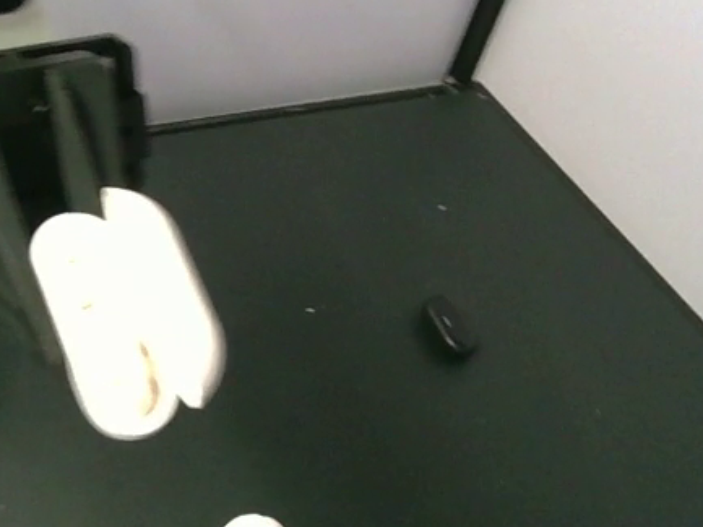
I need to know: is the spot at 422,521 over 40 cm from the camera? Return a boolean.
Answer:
True
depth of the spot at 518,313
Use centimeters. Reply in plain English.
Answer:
Measured from the camera, the spot at 518,313 is 74.1 cm away.
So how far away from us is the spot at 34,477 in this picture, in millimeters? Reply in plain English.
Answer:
The spot at 34,477 sits 511 mm from the camera.
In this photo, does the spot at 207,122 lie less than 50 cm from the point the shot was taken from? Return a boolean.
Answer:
False
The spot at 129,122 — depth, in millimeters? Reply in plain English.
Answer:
The spot at 129,122 lies at roughly 244 mm from the camera.
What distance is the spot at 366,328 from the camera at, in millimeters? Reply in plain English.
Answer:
From the viewpoint of this photo, the spot at 366,328 is 680 mm away.
